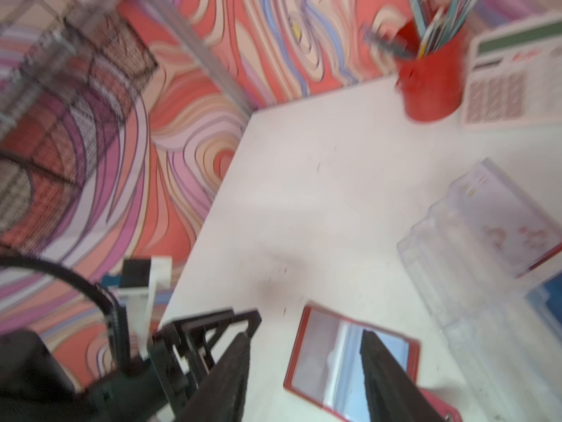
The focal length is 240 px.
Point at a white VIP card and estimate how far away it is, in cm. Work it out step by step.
Location: (518, 233)
Endpoints: (480, 239), (528, 198)
Apparent span = sqrt((528 - 480)^2 + (239 - 198)^2) = 63 px
True span ≈ 5.2 cm
Depth = focal length * true span / apparent span = 240 * 5.2 / 63 = 19.8 cm
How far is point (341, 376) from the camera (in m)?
0.299
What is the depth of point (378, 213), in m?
0.372
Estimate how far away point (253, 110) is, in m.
0.754
